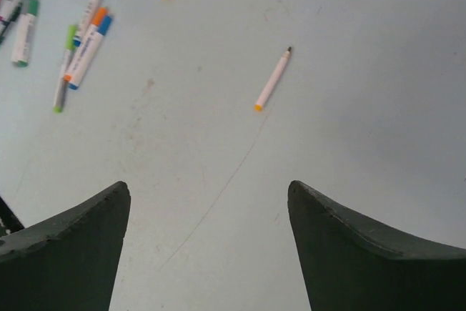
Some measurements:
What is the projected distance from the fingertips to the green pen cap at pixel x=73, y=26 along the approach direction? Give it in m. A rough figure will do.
0.37 m
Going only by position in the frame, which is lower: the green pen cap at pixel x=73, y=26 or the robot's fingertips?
the robot's fingertips
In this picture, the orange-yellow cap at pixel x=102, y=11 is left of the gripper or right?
left
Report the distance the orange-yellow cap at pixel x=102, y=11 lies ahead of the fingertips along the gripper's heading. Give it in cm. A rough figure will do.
38 cm
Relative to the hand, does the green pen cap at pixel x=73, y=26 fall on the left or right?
left
